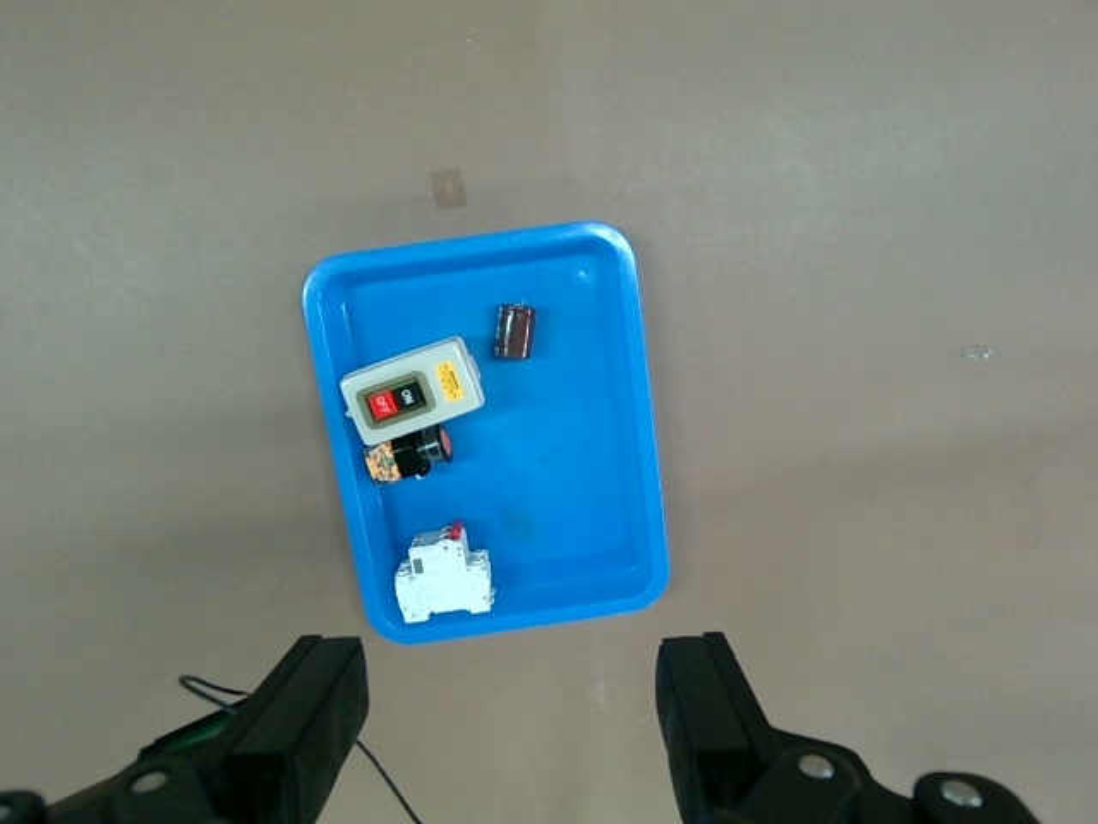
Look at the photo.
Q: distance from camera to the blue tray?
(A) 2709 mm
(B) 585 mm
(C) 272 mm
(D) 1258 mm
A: (B) 585 mm
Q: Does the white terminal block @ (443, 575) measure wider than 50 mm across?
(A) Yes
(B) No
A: (A) Yes
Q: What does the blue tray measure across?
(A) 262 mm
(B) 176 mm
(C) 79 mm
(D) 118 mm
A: (A) 262 mm
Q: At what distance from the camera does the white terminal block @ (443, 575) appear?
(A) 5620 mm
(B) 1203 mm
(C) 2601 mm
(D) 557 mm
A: (D) 557 mm
